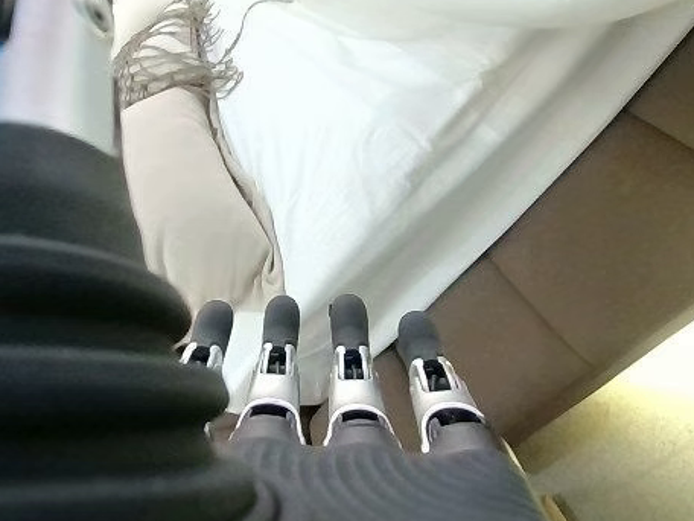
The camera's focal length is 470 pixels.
1. In terms of distance from the camera, does point <366, 160> exceed point <239, 288>? Write 1 for yes and 0 for no.
0
2. Could you estimate how far point <624, 338> is from the camera in cm?
Close to 49.5 cm.
3. Which would the camera see as farther away: point <589, 299> or point <620, 508>?
Point <620, 508> is further.
4. Quick one: depth of point <471, 281> in cm?
Approximately 57.9 cm.
